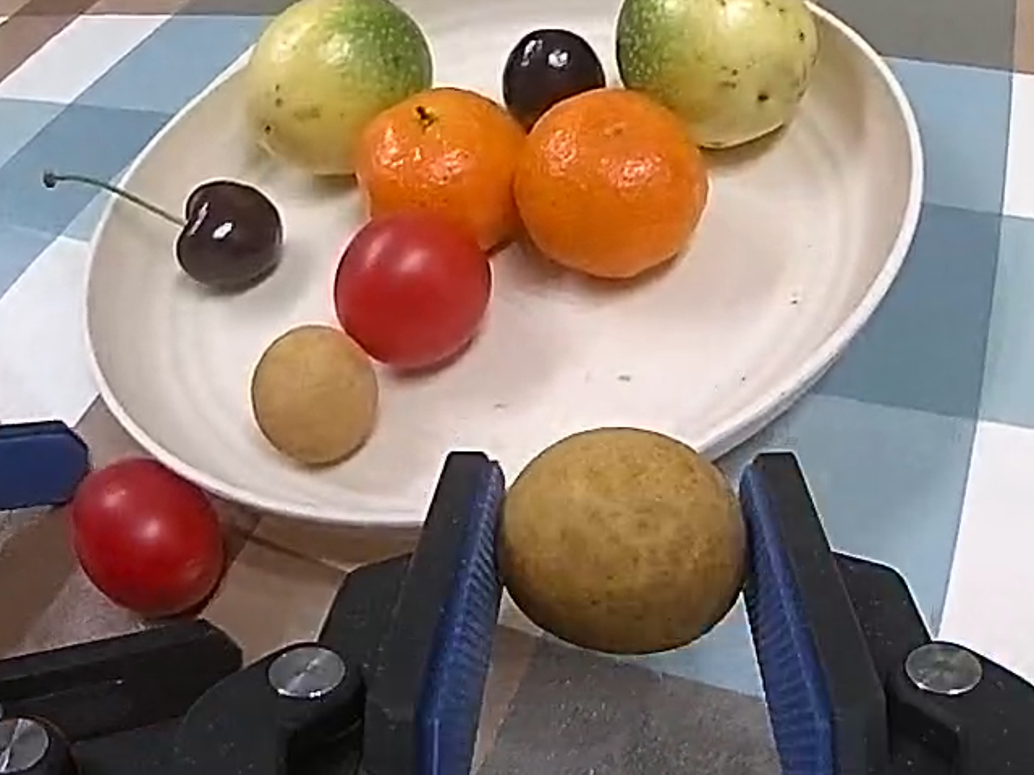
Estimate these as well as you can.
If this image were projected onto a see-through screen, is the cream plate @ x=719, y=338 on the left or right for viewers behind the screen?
Left
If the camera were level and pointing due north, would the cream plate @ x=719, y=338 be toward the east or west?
East
